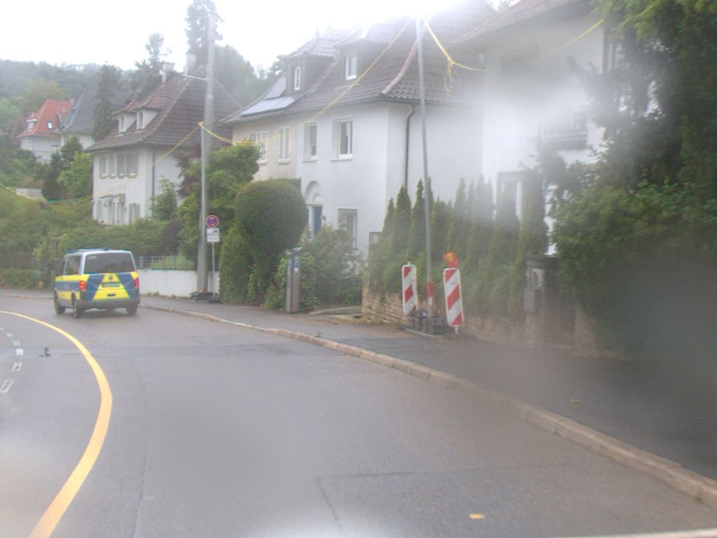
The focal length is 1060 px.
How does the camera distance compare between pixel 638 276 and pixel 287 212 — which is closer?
pixel 638 276

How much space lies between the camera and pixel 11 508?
26.0ft

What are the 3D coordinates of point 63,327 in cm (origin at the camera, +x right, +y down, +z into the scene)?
(-925, 175, 3400)

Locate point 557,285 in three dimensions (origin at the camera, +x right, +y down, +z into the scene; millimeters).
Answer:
(3131, 254, 16499)

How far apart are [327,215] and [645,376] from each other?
76.6 feet

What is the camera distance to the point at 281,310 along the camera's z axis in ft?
105

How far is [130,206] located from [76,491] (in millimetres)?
57103

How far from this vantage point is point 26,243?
6190 cm

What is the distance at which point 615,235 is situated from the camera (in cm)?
1431

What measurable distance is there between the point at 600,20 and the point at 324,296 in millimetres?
21601

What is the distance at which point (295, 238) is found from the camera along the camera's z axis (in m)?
32.6

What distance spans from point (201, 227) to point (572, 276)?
1008 inches

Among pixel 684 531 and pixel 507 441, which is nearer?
pixel 684 531

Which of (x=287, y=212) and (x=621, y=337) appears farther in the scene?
(x=287, y=212)

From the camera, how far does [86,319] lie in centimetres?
3211

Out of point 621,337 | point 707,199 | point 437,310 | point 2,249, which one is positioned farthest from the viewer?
point 2,249

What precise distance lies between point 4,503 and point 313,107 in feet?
104

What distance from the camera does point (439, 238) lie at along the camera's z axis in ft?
71.8

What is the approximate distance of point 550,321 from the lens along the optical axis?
1661cm

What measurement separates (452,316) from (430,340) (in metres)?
0.73

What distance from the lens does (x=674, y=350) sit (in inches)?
561

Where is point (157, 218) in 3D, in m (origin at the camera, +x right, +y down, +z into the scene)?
(-10.87, -2.62, 58.25)

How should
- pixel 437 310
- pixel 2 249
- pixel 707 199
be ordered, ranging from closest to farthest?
1. pixel 707 199
2. pixel 437 310
3. pixel 2 249
